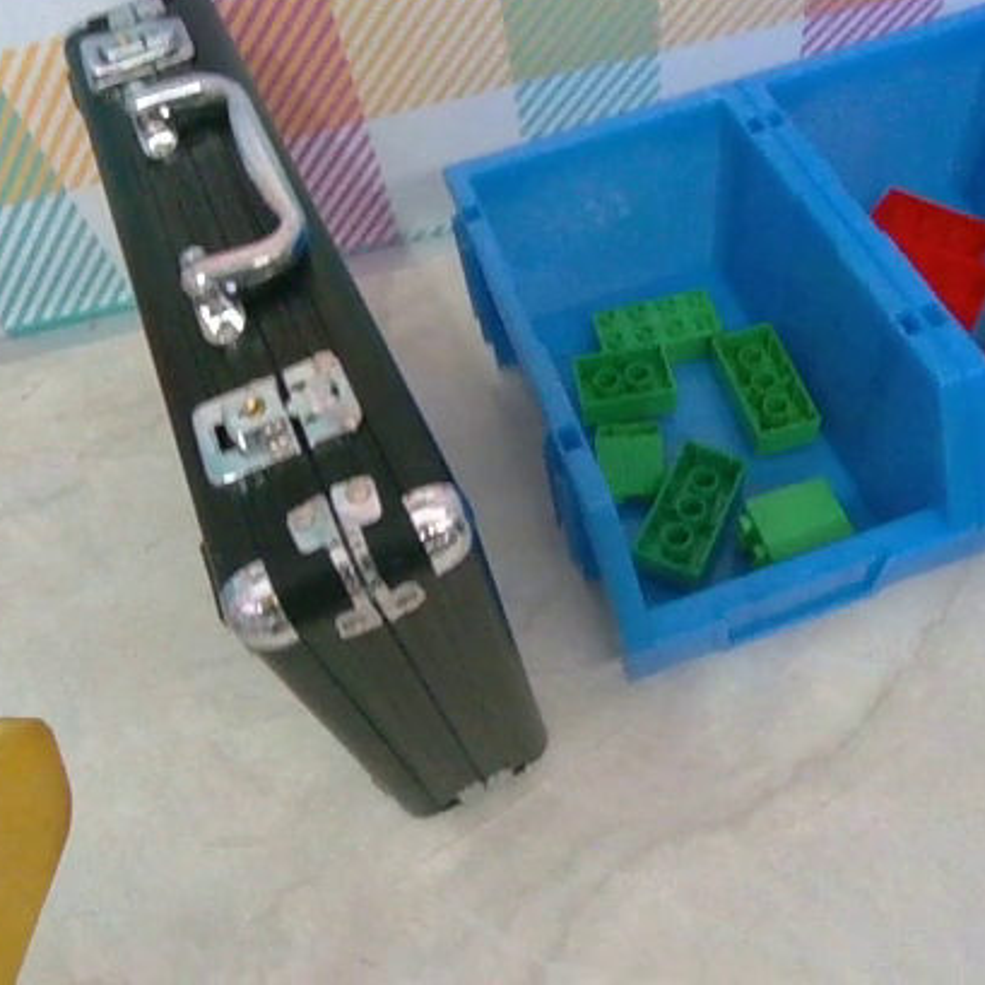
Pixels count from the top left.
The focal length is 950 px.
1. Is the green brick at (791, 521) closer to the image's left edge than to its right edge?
no
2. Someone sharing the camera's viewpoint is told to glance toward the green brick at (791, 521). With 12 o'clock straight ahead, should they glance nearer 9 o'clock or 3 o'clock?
3 o'clock
